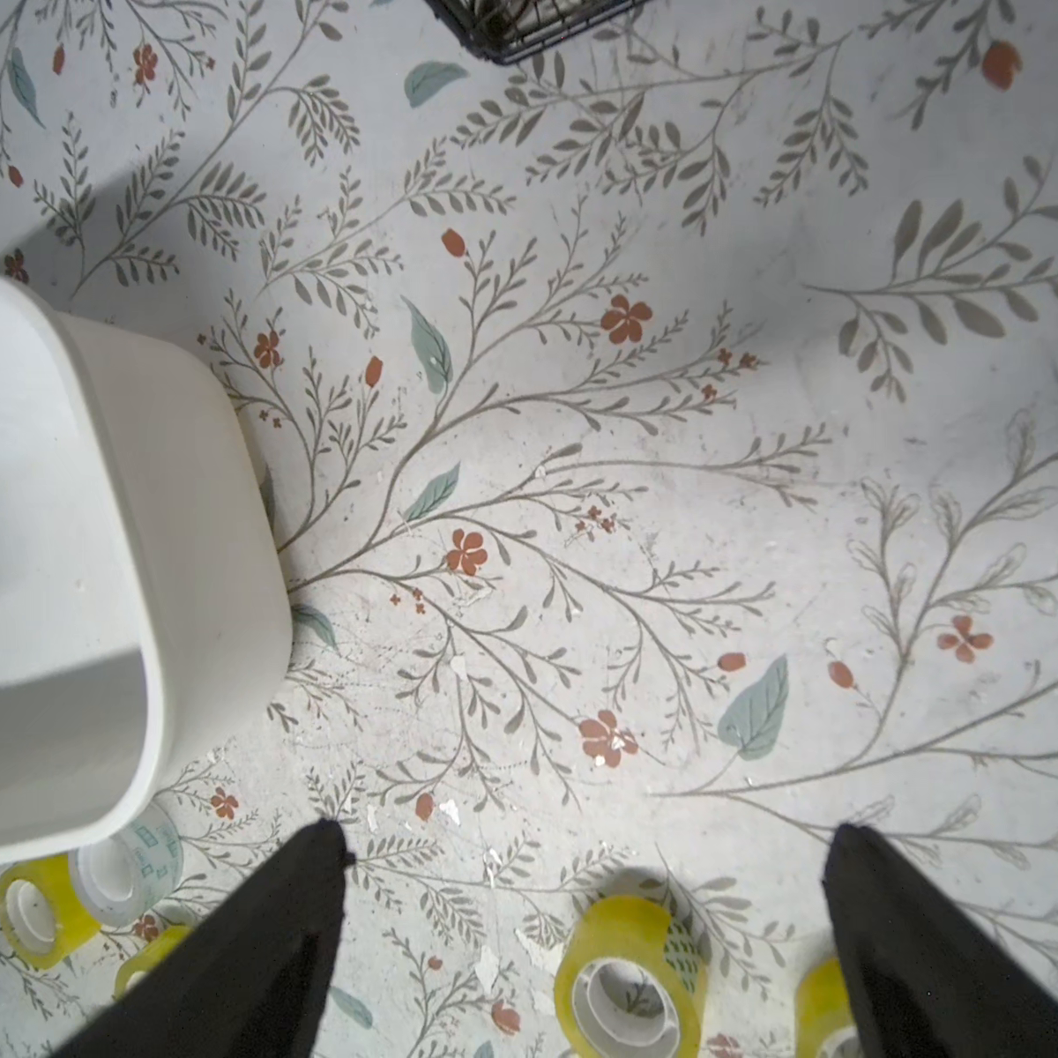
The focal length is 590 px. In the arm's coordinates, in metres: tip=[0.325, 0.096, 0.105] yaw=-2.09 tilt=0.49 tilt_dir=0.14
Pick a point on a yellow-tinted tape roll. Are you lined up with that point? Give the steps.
Yellow-tinted tape roll: at (627, 949)
Spot straight below the gripper: (694, 664)
Error right in the image ≈ -0.017 m
Error up in the image ≈ -0.085 m
Image right, in the arm's axes = (cos(yaw), sin(yaw)) = (cos(-2.09), sin(-2.09)) = (-0.496, -0.868)
Image up, in the arm's axes = (-sin(yaw), cos(yaw)) = (0.868, -0.496)
Move = error right × image right + error up × image up = -0.017 × (-0.496, -0.868) + (-0.085) × (0.868, -0.496) = (-0.065, 0.057) m
Goal = tip + move = (0.325, 0.096) + (-0.065, 0.057) = (0.260, 0.153) m
Length of the move = √((-0.065)² + 0.057²) = 0.086 m
Lined up (within 0.02 m)? 0.086 ≥ 0.02, so no
